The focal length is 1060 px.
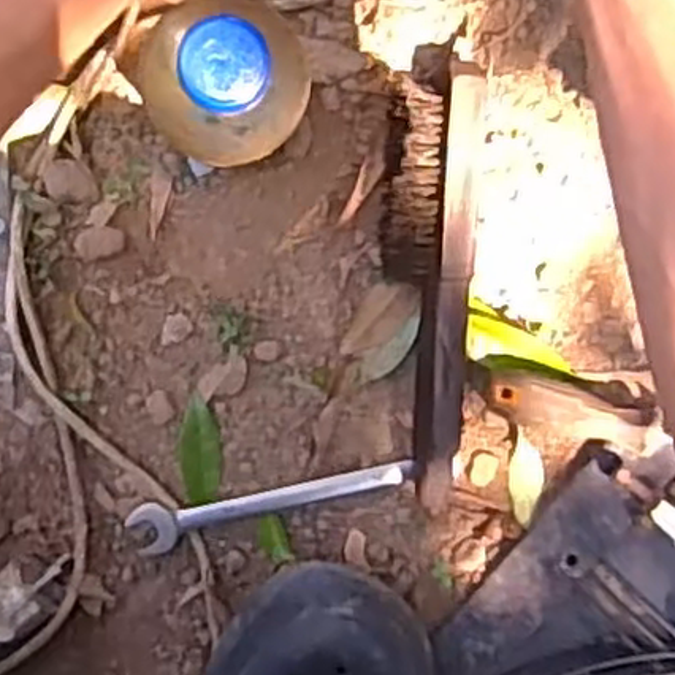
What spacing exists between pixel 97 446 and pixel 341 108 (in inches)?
9.02

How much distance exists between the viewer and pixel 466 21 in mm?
574

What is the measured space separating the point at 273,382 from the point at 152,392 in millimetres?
67

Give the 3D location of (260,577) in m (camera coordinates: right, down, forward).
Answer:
(-0.044, 0.136, 0.614)

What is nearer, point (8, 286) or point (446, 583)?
point (8, 286)

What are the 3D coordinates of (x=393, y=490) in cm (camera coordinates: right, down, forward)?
(3.2, 8.7, 61.4)

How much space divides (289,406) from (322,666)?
13.8cm

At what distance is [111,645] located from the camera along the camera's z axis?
61.3 cm

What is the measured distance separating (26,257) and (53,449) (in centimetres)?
10.6

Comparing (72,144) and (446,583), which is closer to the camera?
(72,144)

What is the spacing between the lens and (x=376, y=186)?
1.899ft

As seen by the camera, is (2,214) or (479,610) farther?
(479,610)

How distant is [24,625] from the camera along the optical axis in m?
0.57

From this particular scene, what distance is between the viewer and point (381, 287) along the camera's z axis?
583 mm

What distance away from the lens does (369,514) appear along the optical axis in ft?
2.03

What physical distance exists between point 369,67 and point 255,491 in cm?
24.6

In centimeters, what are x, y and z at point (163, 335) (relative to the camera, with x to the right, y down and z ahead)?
(-9.6, -0.2, 58.9)

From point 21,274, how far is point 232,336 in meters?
0.12

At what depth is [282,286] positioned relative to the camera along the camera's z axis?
1.941ft

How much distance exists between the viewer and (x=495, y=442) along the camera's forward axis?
2.031 feet

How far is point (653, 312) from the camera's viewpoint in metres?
0.29
